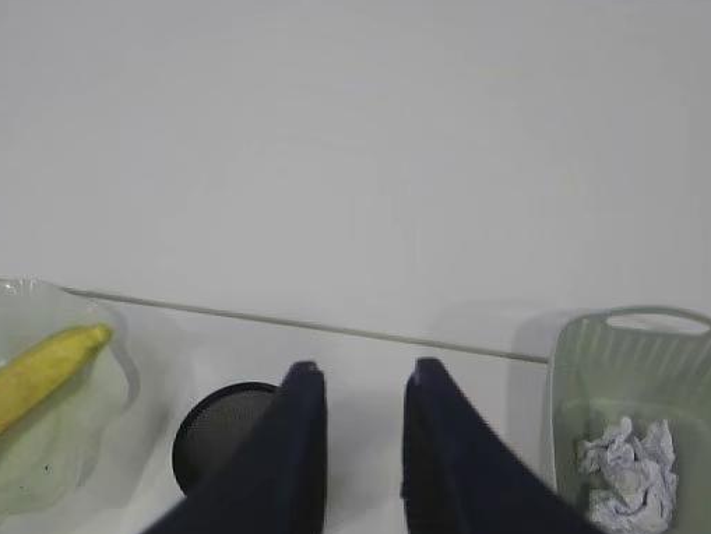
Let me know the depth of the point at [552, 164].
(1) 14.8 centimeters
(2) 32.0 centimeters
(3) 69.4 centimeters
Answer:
3
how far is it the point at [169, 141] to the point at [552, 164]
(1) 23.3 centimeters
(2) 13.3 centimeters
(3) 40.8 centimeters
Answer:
3
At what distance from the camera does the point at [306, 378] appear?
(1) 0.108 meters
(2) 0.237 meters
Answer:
1
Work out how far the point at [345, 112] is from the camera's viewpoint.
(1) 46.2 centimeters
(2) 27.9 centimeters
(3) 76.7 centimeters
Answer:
3
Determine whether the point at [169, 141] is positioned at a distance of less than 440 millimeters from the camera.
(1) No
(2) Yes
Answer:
1
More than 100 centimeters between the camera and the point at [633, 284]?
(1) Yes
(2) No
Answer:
2
